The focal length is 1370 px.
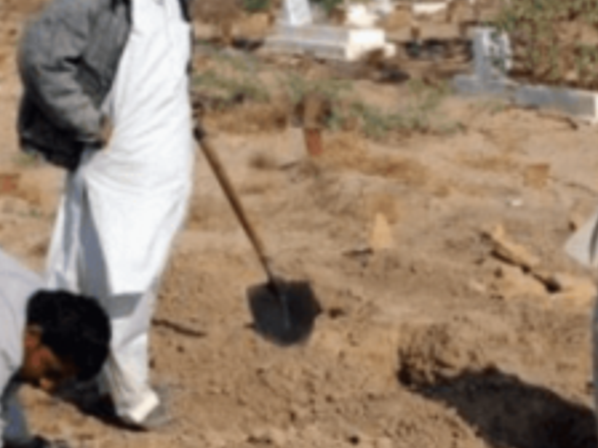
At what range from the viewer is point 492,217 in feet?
26.0

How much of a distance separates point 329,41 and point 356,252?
11024 mm

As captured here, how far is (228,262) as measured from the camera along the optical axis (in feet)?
21.8

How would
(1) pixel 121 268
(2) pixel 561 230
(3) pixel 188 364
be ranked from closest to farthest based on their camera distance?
(1) pixel 121 268
(3) pixel 188 364
(2) pixel 561 230

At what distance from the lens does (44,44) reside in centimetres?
399

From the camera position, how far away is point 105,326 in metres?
2.98

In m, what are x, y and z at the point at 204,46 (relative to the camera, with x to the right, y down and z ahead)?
(-1.27, -2.36, 18.41)

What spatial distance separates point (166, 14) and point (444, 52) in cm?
1458

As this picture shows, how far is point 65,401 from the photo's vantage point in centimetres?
478

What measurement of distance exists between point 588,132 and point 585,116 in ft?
1.85

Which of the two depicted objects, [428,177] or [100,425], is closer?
[100,425]

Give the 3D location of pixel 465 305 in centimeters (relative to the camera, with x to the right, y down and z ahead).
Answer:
(73, 36, 602)

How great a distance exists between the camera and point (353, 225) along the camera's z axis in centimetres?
771

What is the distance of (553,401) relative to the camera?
4.87 metres

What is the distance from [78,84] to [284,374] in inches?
57.3

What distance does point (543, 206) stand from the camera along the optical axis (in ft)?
27.6

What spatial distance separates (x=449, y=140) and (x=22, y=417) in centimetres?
724

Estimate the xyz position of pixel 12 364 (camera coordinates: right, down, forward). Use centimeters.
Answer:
(-66, 32, 310)

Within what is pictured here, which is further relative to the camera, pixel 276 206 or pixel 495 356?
pixel 276 206

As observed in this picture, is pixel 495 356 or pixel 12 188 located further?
pixel 12 188

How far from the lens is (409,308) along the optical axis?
6031 mm

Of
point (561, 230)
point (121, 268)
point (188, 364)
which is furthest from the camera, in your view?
point (561, 230)

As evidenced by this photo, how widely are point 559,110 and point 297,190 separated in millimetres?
4479
